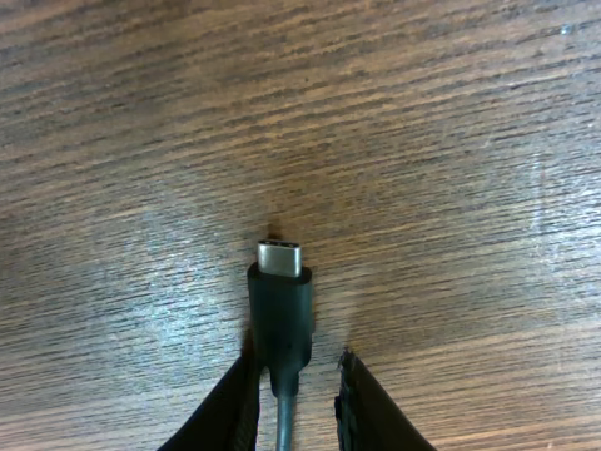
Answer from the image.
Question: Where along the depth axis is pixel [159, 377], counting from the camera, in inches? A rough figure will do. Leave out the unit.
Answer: 4

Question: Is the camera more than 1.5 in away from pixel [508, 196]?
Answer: Yes.

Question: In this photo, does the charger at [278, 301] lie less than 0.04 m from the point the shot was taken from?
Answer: No.

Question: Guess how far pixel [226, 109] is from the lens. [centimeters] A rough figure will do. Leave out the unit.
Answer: 7

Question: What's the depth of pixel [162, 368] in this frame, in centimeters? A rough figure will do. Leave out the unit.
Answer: 10

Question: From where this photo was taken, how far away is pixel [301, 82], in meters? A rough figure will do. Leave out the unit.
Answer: 0.07

